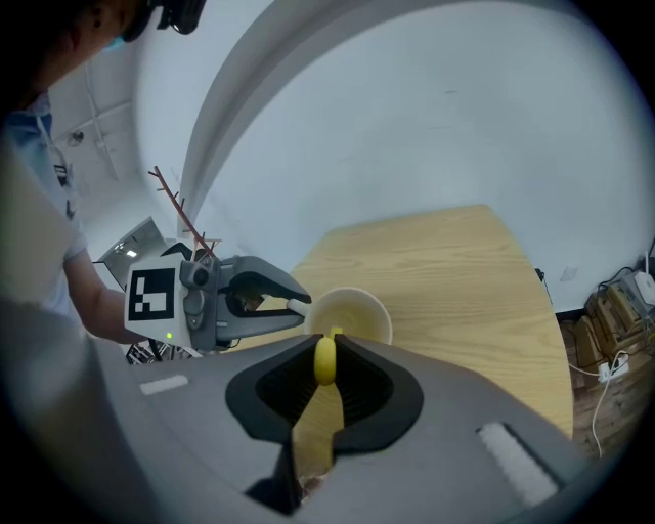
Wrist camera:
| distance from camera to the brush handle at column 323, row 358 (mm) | 88 |
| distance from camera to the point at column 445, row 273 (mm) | 229 |
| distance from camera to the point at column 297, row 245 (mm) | 875 |
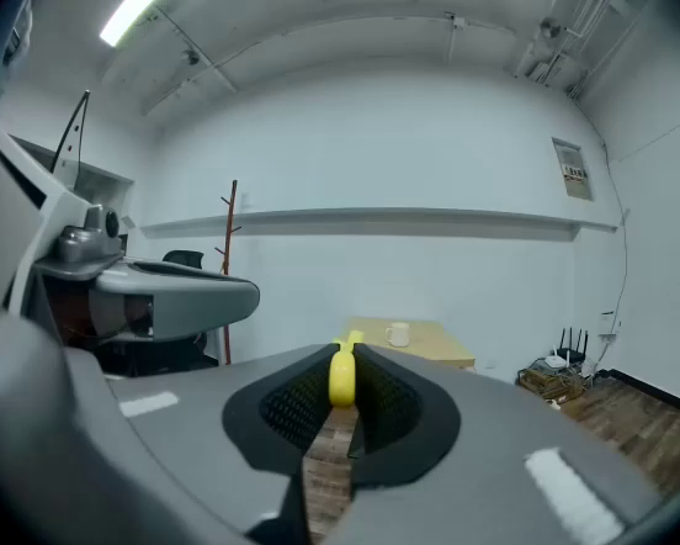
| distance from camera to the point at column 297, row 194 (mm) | 1234 |
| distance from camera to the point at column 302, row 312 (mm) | 1403 |
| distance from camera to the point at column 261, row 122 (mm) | 1324 |
